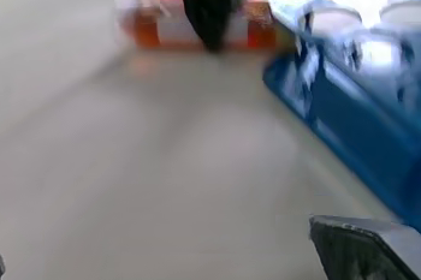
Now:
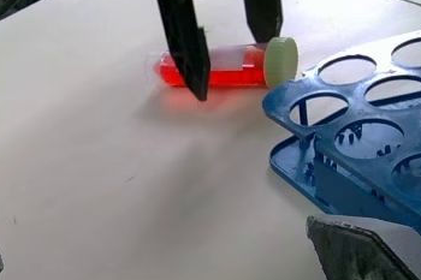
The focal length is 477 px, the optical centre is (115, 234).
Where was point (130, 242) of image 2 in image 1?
[103, 137]
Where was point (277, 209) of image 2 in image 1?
[261, 129]
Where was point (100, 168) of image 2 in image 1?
[79, 61]
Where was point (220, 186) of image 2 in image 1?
[206, 98]
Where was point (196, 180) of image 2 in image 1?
[181, 88]
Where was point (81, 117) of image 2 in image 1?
[64, 6]
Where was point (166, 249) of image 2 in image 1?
[141, 150]
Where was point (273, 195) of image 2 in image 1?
[260, 114]
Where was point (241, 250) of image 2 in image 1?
[219, 162]
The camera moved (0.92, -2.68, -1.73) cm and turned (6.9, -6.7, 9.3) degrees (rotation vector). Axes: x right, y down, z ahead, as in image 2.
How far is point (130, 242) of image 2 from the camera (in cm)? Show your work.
Match in image 1: (103, 137)
Lens distortion: small
Corrected for the turn = (103, 137) rotated by (-6.9, 6.7, -9.3) degrees = (148, 194)
Parallax in y = 194 - 242 = -48 px
Pixels from centre = 194 - 234 = -40 px
Depth = (focal length * move down - pixels from centre * move ahead) / parallax = (477 * (-2.68) - (-40) * (-1.73)) / (-48) = (-1278.36 - 69.2) / (-48) = -1347.56 / (-48) = 28.1 cm
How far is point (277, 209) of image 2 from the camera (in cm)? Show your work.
Match in image 1: (261, 129)
Lens distortion: small
Corrected for the turn = (261, 129) rotated by (-6.9, 6.7, -9.3) degrees = (305, 158)
Parallax in y = 158 - 209 = -51 px
Pixels from centre = 158 - 234 = -76 px
Depth = (focal length * move down - pixels from centre * move ahead) / parallax = (477 * (-2.68) - (-76) * (-1.73)) / (-51) = (-1278.36 - 131.48) / (-51) = -1409.84 / (-51) = 27.6 cm
